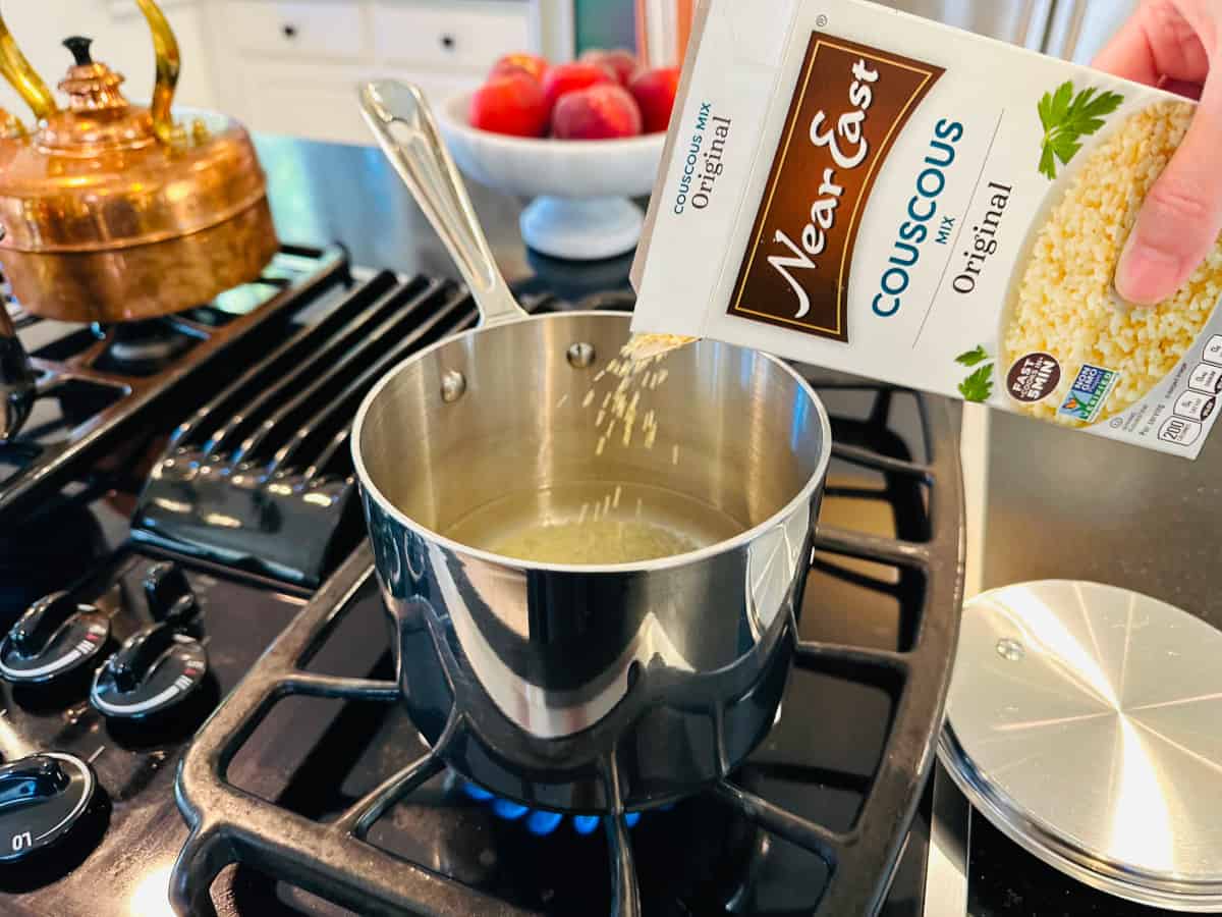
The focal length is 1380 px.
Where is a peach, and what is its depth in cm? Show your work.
Pixel: (597, 114)
Edges: (551, 118), (640, 110)
Size in pixels = √((640 - 551)² + (118 - 110)²) = 89 px
Actual size ≈ 6.3 cm
Depth = focal length · actual size / size in pixels = 1380 · 6.3 / 89 = 97.7 cm
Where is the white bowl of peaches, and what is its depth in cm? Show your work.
Pixel: (567, 146)
Edges: (445, 102), (653, 175)
Size in pixels = √((653 - 445)² + (175 - 102)²) = 220 px
Actual size ≈ 16.3 cm
Depth = focal length · actual size / size in pixels = 1380 · 16.3 / 220 = 102.2 cm
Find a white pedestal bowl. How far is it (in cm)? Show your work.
Pixel: (560, 183)
Edges: (442, 135), (643, 215)
Size in pixels = √((643 - 442)² + (215 - 135)²) = 216 px
Actual size ≈ 15.7 cm
Depth = focal length · actual size / size in pixels = 1380 · 15.7 / 216 = 100.3 cm
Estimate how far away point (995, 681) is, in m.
0.648
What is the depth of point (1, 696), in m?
0.652
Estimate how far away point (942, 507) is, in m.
0.721
